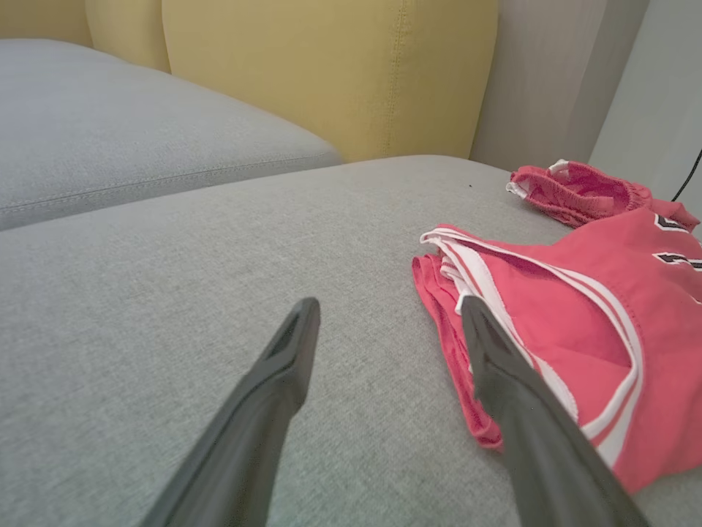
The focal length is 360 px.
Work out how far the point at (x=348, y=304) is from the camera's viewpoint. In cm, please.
19.8
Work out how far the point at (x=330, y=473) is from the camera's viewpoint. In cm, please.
12.4
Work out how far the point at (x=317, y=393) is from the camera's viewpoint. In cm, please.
15.0
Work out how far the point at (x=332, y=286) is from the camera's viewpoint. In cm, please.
21.1
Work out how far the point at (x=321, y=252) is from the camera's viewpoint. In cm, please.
24.2
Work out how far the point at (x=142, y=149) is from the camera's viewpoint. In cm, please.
50.9
